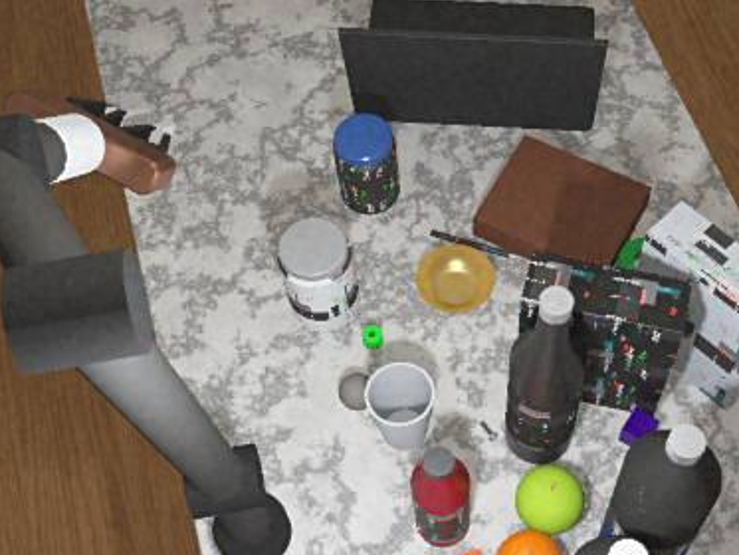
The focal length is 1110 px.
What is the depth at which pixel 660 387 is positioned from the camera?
45.53 inches

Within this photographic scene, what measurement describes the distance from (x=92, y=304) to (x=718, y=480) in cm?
57.6

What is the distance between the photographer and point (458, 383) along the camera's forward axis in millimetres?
1264

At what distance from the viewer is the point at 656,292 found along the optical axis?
1073 millimetres

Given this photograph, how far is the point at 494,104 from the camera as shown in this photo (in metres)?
1.39

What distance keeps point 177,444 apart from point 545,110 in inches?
29.42

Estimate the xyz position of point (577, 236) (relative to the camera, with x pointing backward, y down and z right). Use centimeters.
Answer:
(-130.4, -4.9, 24.7)

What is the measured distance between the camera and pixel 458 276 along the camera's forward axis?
1.33 metres

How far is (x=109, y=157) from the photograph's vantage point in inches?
35.39

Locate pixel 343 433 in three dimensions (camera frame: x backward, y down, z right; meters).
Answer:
(-1.245, 0.175, -0.028)

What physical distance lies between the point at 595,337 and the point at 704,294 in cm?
11.9

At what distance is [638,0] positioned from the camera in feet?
9.04

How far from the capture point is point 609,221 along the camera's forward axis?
1312 mm

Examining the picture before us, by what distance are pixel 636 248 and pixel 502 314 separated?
18.2cm

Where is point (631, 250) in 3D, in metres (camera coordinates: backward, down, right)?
(-1.314, -0.033, 0.314)

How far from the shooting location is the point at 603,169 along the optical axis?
1350 millimetres
